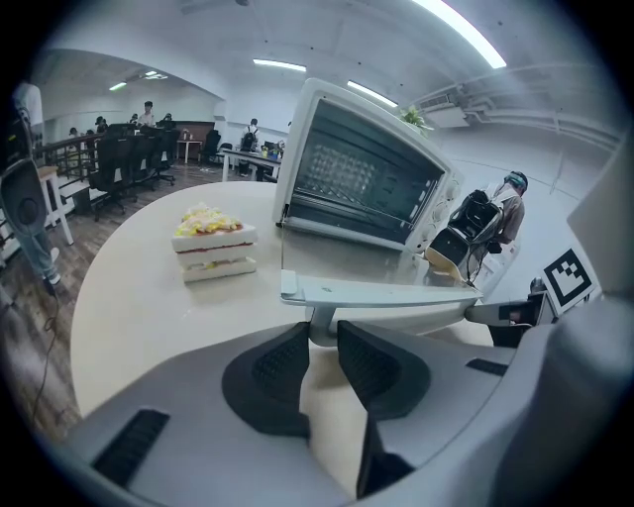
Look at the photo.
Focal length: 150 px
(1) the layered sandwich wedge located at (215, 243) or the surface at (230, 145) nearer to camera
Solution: The layered sandwich wedge located at (215, 243)
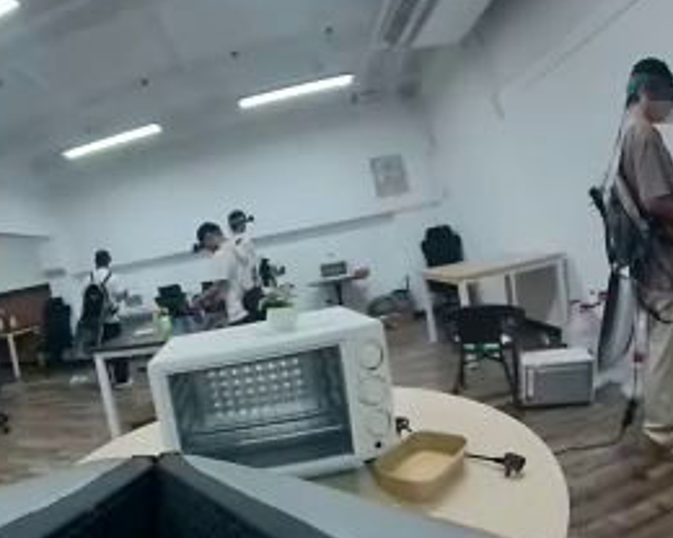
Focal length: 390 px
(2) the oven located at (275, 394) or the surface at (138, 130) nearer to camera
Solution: The oven located at (275, 394)
